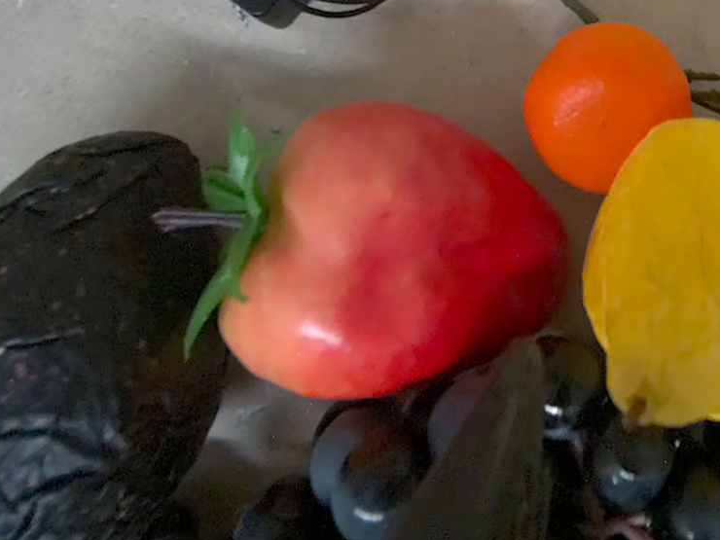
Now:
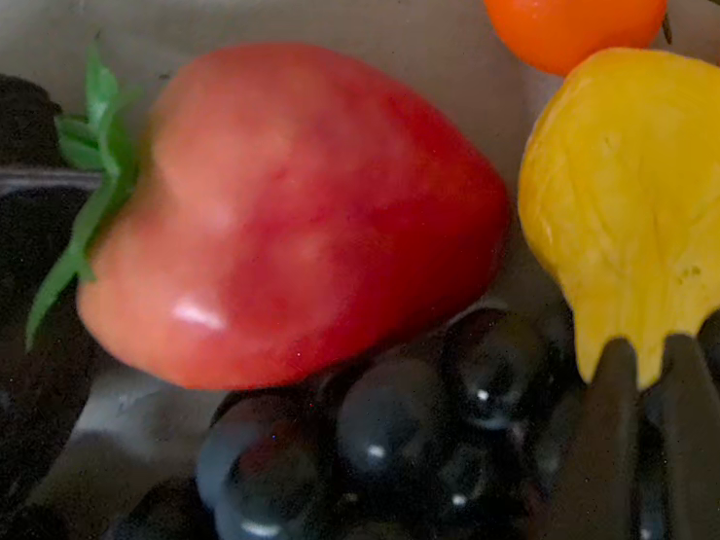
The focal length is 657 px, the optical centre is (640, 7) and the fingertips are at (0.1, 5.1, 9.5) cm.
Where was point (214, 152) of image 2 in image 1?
[332, 197]
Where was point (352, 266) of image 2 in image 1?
[438, 294]
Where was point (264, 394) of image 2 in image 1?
[364, 405]
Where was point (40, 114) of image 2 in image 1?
[186, 165]
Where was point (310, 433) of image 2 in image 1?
[404, 438]
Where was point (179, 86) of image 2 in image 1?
[300, 142]
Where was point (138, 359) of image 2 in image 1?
[268, 370]
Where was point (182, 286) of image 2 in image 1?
[306, 308]
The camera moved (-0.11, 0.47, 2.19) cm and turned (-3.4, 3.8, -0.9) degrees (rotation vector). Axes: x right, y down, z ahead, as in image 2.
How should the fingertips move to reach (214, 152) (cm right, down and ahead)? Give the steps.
In image 1: (332, 197)
Lens distortion: small
Without the rotation = (332, 197) rotated by (3.4, -3.8, 0.9) degrees = (280, 156)
Parallax in x = 280 - 214 = 66 px
Pixels from centre = 280 - 640 = -360 px
Depth = (focal length * move right - pixels from centre * move ahead) / parallax = (657 * (-0.11) - (-360) * 2.19) / 66 = (-72.27 - (-788.4)) / 66 = 716.13 / 66 = 10.9 cm
Right of the camera ~ -7.1 cm
Down from the camera ~ 2.2 cm
Offset = (right, down, depth) - fingertips = (-7.1, 2.2, 10.9) - (0.1, 5.1, 9.5) = (-7.2, -2.9, 1.4) cm
Is that point where the fingertips would close? no
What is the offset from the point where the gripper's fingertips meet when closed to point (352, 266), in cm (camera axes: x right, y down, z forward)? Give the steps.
In image 1: (438, 294)
Lens distortion: small
Without the rotation = (438, 294) rotated by (3.4, -3.8, 0.9) degrees = (390, 251)
Parallax in x = 390 - 352 = 38 px
Pixels from centre = 390 - 640 = -250 px
Depth = (focal length * move right - pixels from centre * move ahead) / parallax = (657 * (-0.11) - (-250) * 2.19) / 38 = (-72.27 - (-547.5)) / 38 = 475.23 / 38 = 12.5 cm
Right of the camera ~ -5.5 cm
Down from the camera ~ 4.6 cm
Offset = (right, down, depth) - fingertips = (-5.5, 4.6, 12.5) - (0.1, 5.1, 9.5) = (-5.6, -0.5, 3.0) cm
Is that point where the fingertips would close? no
